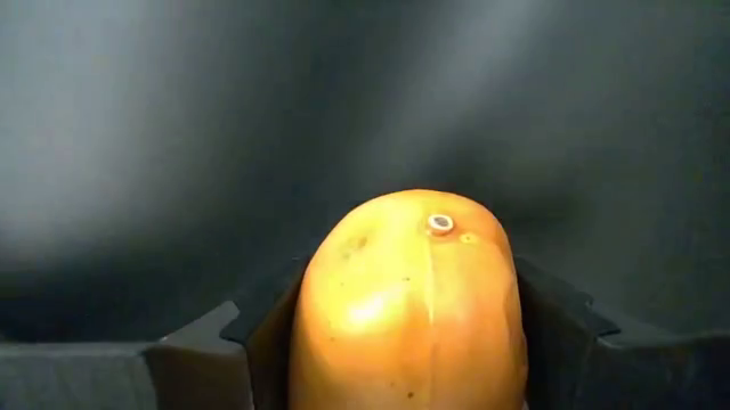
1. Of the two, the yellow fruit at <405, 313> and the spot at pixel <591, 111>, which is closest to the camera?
yellow fruit at <405, 313>
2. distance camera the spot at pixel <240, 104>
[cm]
17.5
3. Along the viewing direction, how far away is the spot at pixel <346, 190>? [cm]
16.9
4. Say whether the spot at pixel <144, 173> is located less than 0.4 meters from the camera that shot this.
Yes
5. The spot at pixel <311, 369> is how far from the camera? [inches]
2.8
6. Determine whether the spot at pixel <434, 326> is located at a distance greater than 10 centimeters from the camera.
No
